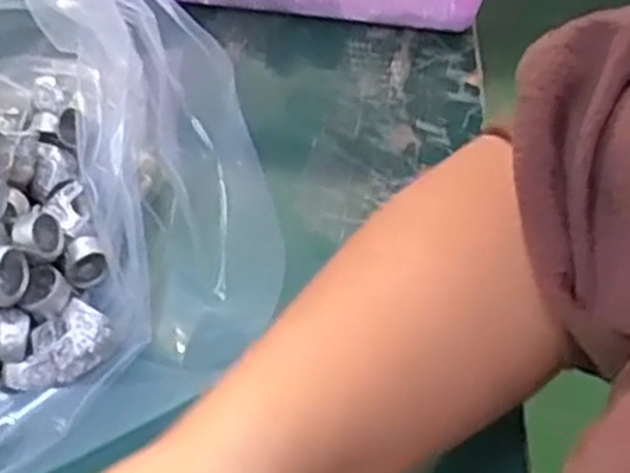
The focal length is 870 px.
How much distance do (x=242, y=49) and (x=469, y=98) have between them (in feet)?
0.48

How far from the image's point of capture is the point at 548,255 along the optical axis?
0.30 m

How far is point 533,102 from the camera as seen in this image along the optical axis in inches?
11.97

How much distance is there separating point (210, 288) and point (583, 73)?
0.680 ft

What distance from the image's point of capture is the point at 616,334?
0.29 metres

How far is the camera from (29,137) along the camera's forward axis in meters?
0.42

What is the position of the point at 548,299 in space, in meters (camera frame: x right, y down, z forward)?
(0.078, 0.021, 0.298)

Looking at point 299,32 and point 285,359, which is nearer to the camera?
point 285,359

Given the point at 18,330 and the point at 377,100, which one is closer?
the point at 18,330

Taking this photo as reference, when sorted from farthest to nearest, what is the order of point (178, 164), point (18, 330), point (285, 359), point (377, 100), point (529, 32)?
point (529, 32), point (377, 100), point (178, 164), point (18, 330), point (285, 359)

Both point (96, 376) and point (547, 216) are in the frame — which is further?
point (96, 376)

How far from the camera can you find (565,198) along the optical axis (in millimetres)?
302

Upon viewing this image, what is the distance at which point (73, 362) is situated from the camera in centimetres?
39.0

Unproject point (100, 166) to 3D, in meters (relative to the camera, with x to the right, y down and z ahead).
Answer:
(-0.103, -0.034, 0.409)

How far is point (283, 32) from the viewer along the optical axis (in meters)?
0.56

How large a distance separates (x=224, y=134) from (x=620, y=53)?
19.0cm

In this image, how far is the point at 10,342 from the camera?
0.38m

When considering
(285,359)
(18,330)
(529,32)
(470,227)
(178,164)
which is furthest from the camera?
(529,32)

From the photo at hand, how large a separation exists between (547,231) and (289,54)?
0.948 ft

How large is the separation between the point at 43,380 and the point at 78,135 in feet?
0.40

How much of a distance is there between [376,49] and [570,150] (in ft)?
0.86

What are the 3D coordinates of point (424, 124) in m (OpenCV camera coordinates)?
(0.063, -0.065, 0.499)

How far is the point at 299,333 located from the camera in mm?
288
